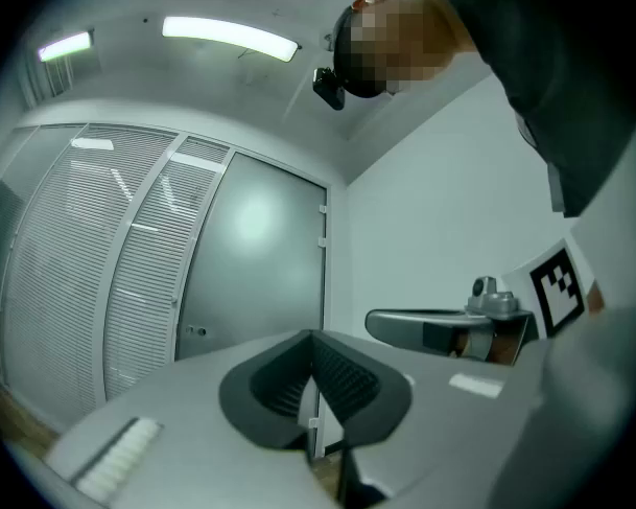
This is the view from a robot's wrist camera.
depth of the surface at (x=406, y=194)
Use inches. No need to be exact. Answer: 35in
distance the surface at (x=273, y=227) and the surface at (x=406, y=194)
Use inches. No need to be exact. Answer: 35in
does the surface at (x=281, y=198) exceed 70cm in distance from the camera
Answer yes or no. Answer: yes
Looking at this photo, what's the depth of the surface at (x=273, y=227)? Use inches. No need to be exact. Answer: 39in
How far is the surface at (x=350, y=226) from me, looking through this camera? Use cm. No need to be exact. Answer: 131cm
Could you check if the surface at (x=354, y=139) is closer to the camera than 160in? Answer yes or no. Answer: yes
